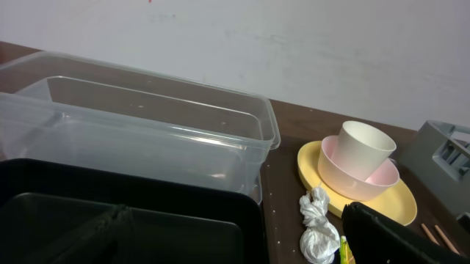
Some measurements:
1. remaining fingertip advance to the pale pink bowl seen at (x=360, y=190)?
~19.5cm
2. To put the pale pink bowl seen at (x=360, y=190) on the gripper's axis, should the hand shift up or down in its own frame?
down
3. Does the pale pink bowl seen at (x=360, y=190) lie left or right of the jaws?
right
